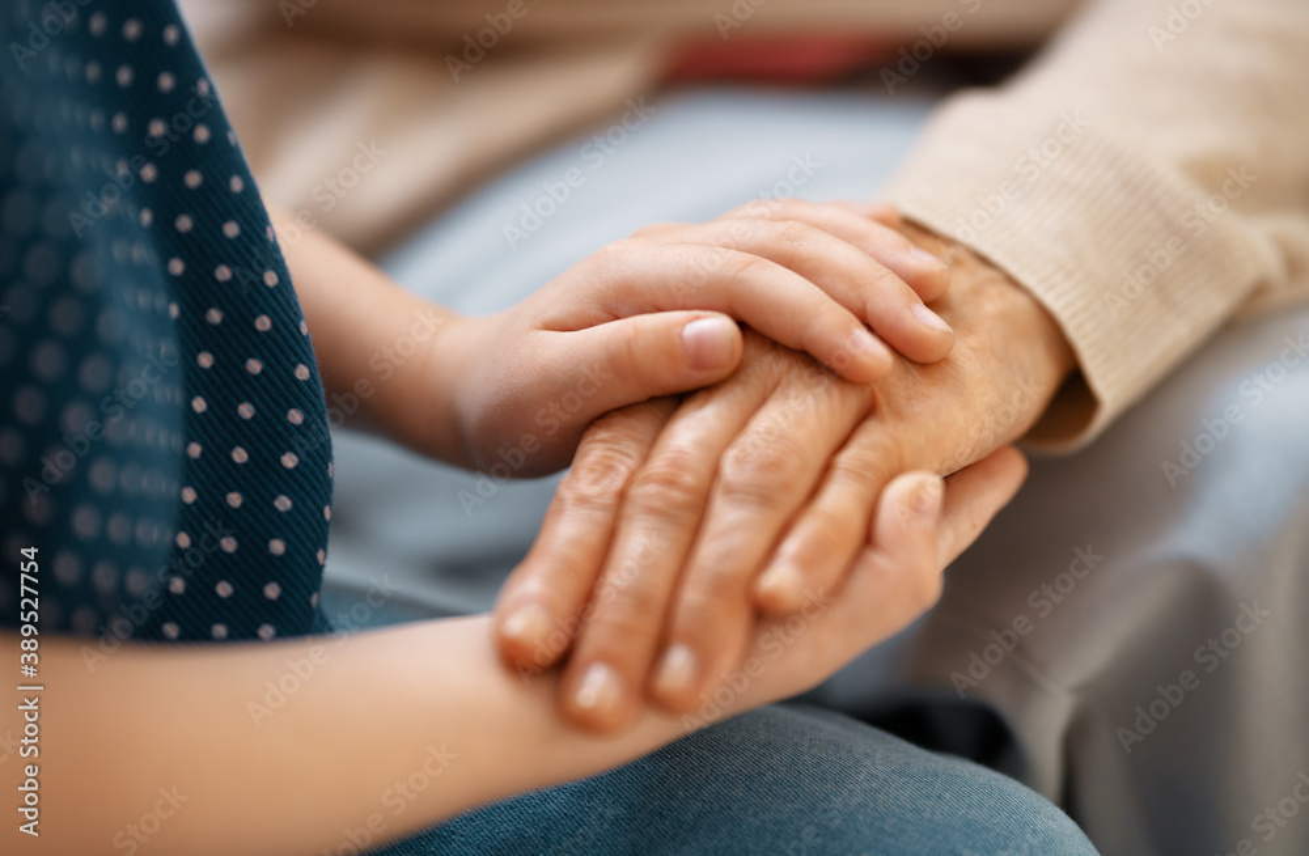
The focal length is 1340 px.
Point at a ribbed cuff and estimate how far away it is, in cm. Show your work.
Location: (1084, 241)
Endpoints: (937, 113), (1202, 340)
Apparent size = √((1202 − 937)² + (340 − 113)²) = 349 px
Actual size ≈ 8.5 cm
Distance from the camera = focal length × actual size / apparent size = 1340 × 8.5 / 349 = 32.6 cm
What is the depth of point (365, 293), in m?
0.322
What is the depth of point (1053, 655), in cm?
30.2
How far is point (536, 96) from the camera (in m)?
0.419
